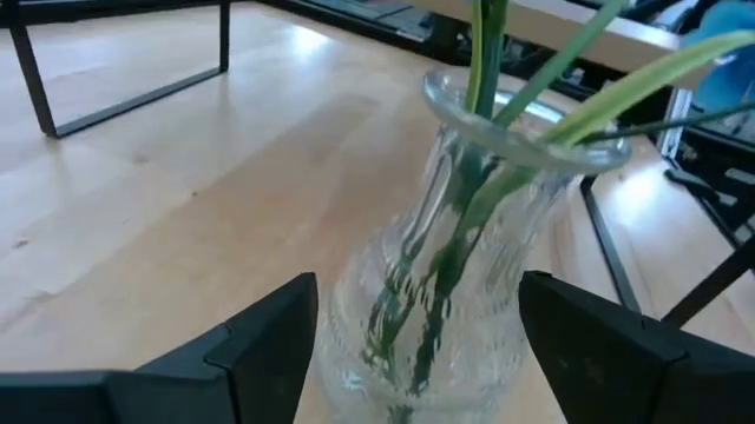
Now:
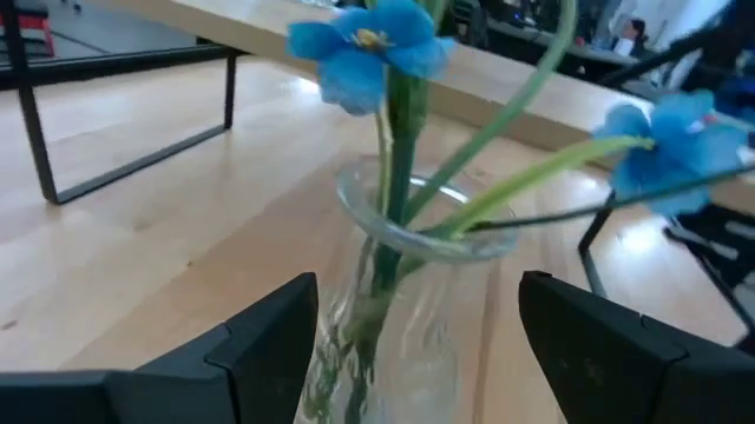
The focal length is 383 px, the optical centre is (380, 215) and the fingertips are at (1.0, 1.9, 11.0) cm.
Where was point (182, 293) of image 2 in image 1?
[186, 221]
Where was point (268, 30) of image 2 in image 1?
out of view
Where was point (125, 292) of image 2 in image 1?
[128, 220]
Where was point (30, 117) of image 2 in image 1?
[23, 55]
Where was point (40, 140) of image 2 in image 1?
[36, 77]
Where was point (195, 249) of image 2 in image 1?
[198, 180]
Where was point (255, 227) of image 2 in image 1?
[256, 163]
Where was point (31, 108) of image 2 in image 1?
[25, 48]
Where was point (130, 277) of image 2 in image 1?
[133, 205]
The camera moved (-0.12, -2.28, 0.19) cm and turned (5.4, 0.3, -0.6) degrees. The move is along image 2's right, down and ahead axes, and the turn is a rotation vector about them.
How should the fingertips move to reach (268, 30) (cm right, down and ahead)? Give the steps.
In image 1: out of view, so can't triangulate
Depth by eye ≈ 17.3 cm
Right of the camera = (x − centre x) × depth / focal length = (268 − 380) × 17.3 / 383 = -5.1 cm
Down from the camera = (y − centre y) × depth / focal length = (30 − 215) × 17.3 / 383 = -8.4 cm
Offset = (right, down, depth) − fingertips = (-5.1, -8.4, 17.3) − (1.0, 1.9, 11.0) = (-6.1, -10.3, 6.3) cm
Is that point where the fingertips would close? no
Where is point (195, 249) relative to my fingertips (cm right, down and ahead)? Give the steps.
In image 1: (198, 180)
Lens distortion: small
Corrected for the turn = (198, 180) rotated by (-5.4, -0.3, 0.6) degrees = (197, 214)
Shift in y = 214 − 249 = -35 px
Pixels from centre = 214 − 215 = -1 px
Depth = (focal length × move down − pixels from centre × move ahead) / shift = (383 × (-2.28) − (-1) × 0.19) / (-35) = (-873.24 − (-0.19)) / (-35) = -873.05 / (-35) = 24.9 cm
Right of the camera = (x − centre x) × depth / focal length = (195 − 380) × 24.9 / 383 = -12.0 cm
Down from the camera = (y − centre y) × depth / focal length = (249 − 215) × 24.9 / 383 = 2.2 cm
Offset = (right, down, depth) − fingertips = (-12.0, 2.2, 24.9) − (1.0, 1.9, 11.0) = (-13.0, 0.3, 13.9) cm
Is that point where the fingertips would close? no
